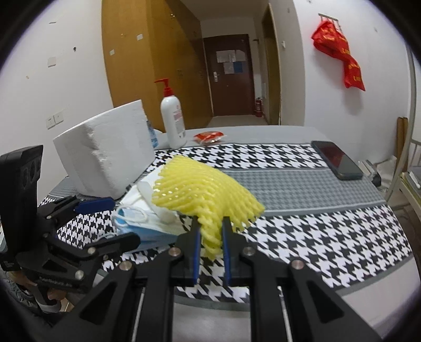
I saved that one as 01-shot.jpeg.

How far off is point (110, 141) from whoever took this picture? approximately 9.5 inches
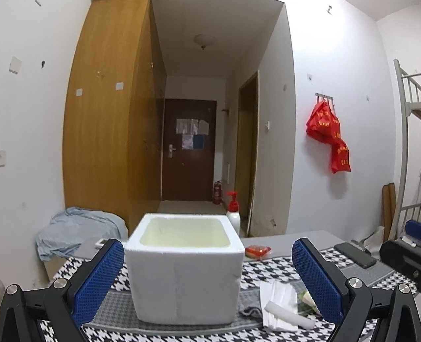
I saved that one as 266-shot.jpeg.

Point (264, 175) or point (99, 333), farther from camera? point (264, 175)
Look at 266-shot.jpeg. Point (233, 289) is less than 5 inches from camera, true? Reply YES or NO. NO
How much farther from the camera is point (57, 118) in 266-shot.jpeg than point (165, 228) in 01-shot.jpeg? 39.8 inches
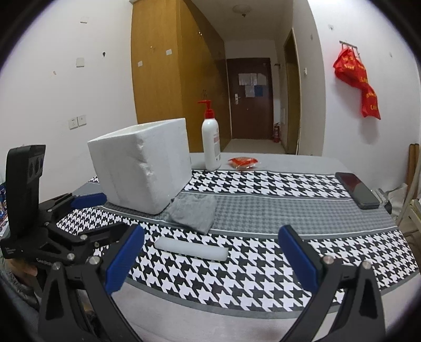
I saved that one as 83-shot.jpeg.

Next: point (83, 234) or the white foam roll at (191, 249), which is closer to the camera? point (83, 234)
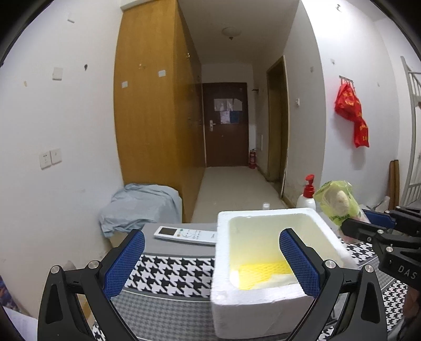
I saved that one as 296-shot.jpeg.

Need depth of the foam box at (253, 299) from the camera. approximately 4.6 inches
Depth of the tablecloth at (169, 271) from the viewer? approximately 13.0 inches
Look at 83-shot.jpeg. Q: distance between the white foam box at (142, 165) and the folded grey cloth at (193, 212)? approximately 4.6 inches
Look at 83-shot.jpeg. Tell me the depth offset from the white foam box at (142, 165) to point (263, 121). approximately 128.1 inches
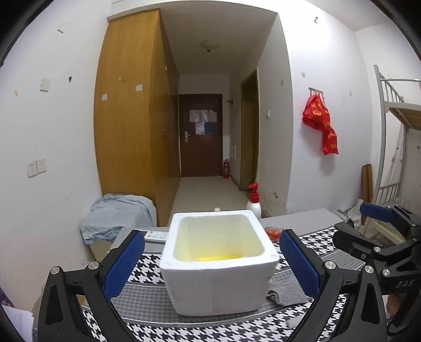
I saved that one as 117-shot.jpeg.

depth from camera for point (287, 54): approximately 41.6 inches
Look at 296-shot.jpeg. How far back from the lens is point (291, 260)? approximately 3.4 inches
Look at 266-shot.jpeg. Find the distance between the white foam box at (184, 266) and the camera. approximately 10.4 inches
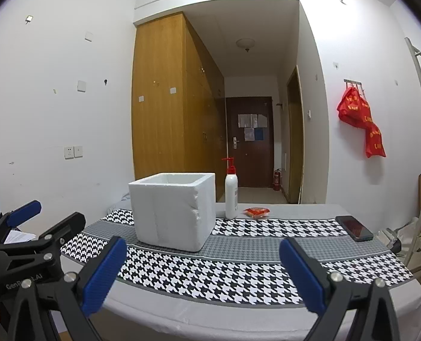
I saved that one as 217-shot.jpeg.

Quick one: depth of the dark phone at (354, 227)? approximately 15.8 inches
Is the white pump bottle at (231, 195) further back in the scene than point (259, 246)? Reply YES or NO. YES
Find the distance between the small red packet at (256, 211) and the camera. approximately 22.9 inches
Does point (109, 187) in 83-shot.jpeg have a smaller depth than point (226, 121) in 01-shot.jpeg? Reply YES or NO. YES
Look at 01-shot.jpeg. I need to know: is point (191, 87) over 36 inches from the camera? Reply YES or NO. YES
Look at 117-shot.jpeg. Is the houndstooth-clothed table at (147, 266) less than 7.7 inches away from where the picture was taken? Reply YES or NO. NO
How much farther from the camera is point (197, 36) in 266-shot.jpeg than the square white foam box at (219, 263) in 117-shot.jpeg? 79.4 inches
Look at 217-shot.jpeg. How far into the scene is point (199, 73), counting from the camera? approximately 81.2 inches
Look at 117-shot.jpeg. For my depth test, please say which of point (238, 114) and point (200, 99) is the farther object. point (200, 99)
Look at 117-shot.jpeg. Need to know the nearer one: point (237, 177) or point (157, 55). point (157, 55)
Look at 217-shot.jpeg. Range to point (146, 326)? approximately 7.3 inches
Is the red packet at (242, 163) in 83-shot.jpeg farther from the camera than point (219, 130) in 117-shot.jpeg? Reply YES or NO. NO
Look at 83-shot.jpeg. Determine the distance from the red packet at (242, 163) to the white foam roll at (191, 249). approximately 11.7 inches
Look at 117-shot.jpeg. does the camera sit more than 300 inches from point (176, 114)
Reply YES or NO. NO
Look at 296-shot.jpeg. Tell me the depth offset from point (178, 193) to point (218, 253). approximately -47.6 inches
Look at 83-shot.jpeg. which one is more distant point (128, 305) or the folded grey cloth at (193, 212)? the folded grey cloth at (193, 212)
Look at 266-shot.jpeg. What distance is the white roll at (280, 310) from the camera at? approximately 11.4 inches
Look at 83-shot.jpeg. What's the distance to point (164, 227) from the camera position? approximately 10.5 inches
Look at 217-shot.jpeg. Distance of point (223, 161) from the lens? approximately 142.4 inches
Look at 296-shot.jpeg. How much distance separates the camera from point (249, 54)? approximately 96.6 inches
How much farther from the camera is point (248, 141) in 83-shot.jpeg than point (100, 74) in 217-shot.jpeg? 94.8 inches
